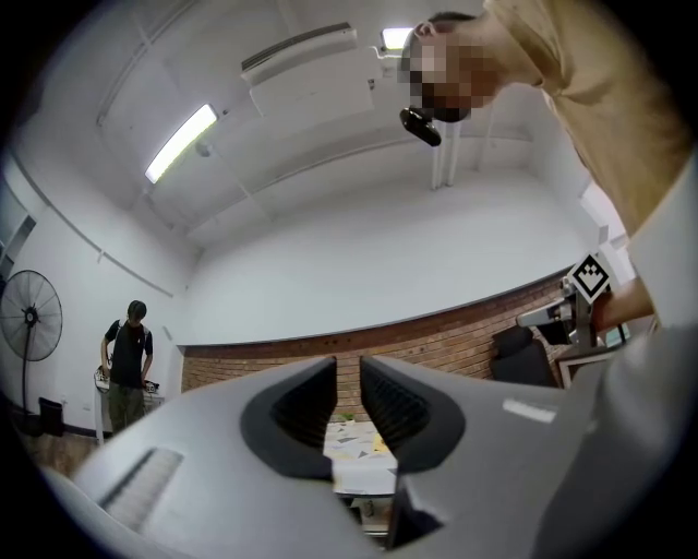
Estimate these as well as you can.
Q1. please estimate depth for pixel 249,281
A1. 1.7 meters

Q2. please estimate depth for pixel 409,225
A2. 1.5 meters

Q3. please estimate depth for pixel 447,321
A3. 1.1 meters

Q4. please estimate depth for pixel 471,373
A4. 0.9 meters

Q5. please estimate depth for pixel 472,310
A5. 1.1 meters

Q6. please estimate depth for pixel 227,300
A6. 1.6 meters

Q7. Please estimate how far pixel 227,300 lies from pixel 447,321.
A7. 2.2 meters

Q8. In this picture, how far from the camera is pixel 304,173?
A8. 1.7 meters

